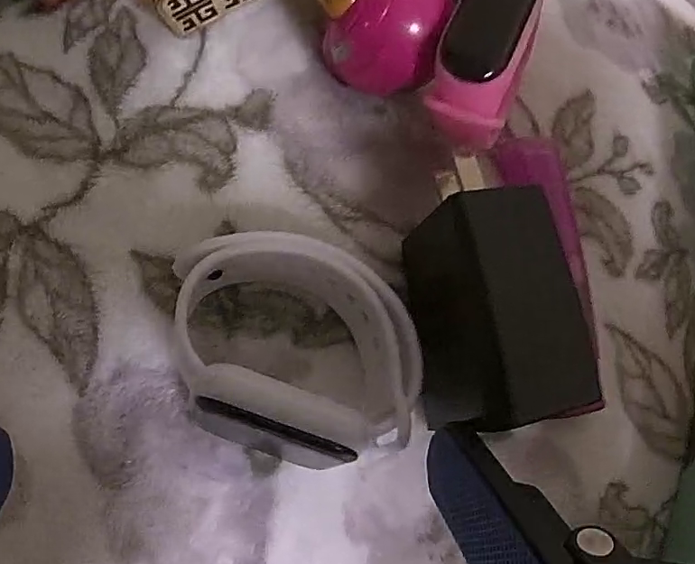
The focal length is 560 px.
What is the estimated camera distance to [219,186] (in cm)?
14.2

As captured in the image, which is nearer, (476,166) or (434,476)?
(434,476)

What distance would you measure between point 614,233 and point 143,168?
0.480 ft

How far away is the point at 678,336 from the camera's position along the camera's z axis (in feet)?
0.551

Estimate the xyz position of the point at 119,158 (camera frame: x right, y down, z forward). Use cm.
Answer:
(-6.0, -3.4, 13.7)

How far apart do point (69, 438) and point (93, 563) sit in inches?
1.34

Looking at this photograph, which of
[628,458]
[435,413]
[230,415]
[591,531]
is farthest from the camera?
[628,458]

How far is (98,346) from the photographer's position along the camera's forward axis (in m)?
0.128

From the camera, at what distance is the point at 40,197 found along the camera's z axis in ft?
0.428

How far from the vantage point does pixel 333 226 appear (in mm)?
147

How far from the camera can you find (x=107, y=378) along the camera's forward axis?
0.127 metres

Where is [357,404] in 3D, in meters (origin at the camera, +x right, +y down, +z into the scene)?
(0.003, 0.031, 0.140)

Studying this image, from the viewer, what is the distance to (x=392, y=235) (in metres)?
0.150

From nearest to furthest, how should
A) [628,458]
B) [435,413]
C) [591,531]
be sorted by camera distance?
[591,531] < [435,413] < [628,458]

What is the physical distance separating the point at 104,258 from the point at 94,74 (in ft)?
0.185

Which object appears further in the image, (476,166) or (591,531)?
(476,166)

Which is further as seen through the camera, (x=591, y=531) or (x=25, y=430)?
(x=25, y=430)

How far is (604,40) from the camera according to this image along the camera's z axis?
18.4cm

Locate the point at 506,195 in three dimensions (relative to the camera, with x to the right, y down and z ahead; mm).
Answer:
(36, -19, 118)

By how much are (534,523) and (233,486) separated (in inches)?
3.01

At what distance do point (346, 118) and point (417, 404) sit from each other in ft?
0.264

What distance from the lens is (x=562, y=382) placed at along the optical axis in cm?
11.0

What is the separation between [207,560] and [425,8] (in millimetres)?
148
